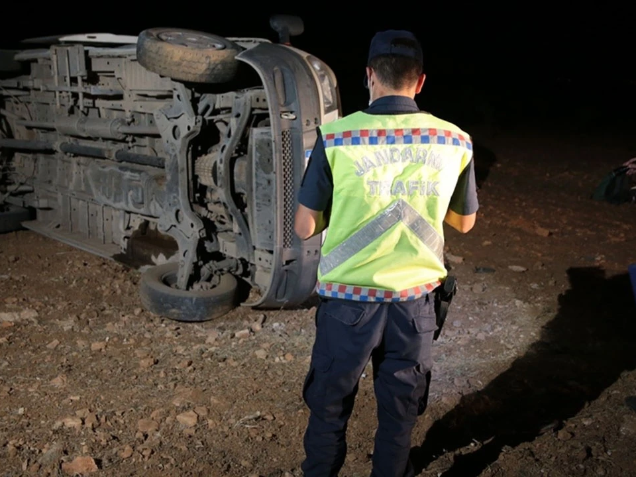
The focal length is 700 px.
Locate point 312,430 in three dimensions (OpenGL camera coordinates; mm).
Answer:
(-22, -779, -2851)

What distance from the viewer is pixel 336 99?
5018 millimetres

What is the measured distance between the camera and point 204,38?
5.30 meters

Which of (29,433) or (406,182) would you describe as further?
(29,433)

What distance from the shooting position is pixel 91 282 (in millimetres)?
6085

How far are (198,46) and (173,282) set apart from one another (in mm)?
1845

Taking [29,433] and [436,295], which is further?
[29,433]

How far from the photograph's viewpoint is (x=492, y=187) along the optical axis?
33.7 ft

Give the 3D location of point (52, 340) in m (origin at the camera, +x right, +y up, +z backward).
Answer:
(-1.82, -0.70, -4.87)

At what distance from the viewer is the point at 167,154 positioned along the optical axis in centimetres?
543

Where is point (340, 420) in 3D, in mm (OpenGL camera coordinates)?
(89, -729, -2821)

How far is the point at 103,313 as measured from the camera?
541 cm

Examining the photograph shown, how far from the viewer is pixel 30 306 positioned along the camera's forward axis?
5.49 metres

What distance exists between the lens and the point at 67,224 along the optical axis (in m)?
7.29

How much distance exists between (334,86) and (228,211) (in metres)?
1.21

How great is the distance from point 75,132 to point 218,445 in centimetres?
402

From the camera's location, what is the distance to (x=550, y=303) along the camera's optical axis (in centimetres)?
560

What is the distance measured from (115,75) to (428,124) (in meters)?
4.25

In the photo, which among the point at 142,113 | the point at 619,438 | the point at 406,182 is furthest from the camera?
the point at 142,113

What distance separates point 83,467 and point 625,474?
261cm

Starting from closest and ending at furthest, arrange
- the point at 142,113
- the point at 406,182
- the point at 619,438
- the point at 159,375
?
the point at 406,182 → the point at 619,438 → the point at 159,375 → the point at 142,113

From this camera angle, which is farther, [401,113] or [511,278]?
[511,278]

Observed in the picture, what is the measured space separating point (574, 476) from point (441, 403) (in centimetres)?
94
